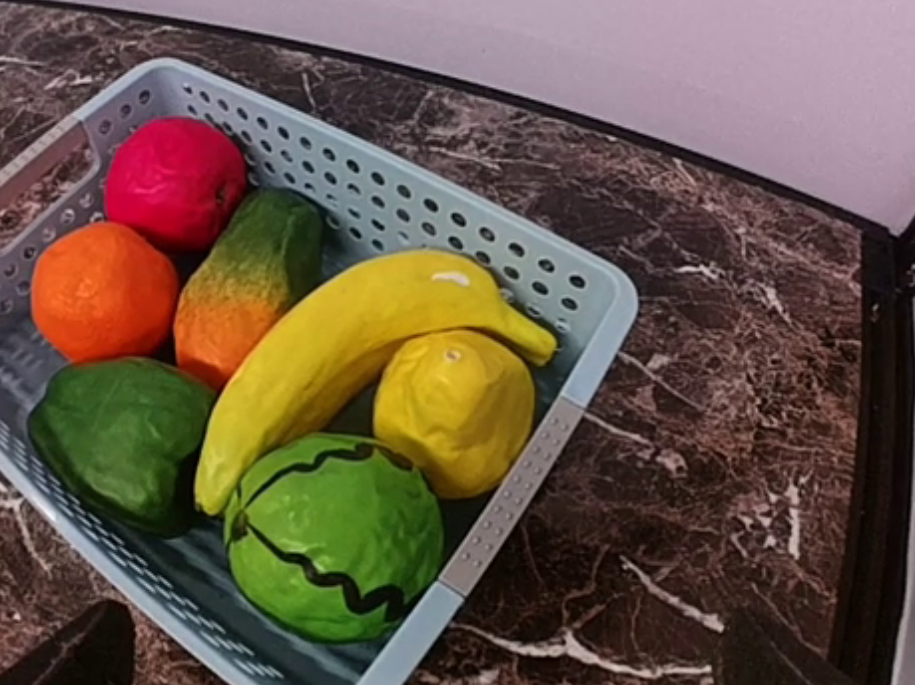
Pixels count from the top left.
With the banana at pixel (343, 351) as the reference, is the orange ball at pixel (104, 289) to its left or right in the image? -> left
I'm trying to figure out the layout here. Is the red ball at pixel (174, 182) on the left or the right of the yellow lemon at pixel (453, 407) in the photo? -> left
In terms of the image's left and right, which way does the light-blue slotted basket at pixel (513, 496) go to reach the red ball at pixel (174, 182)? -> left
The banana at pixel (343, 351) stays where it is. Does the red ball at pixel (174, 182) need to move up or down in the image to get there? -> down
From what you can see on screen, is the light-blue slotted basket at pixel (513, 496) up or down from the banana at pixel (343, 351)? -> down
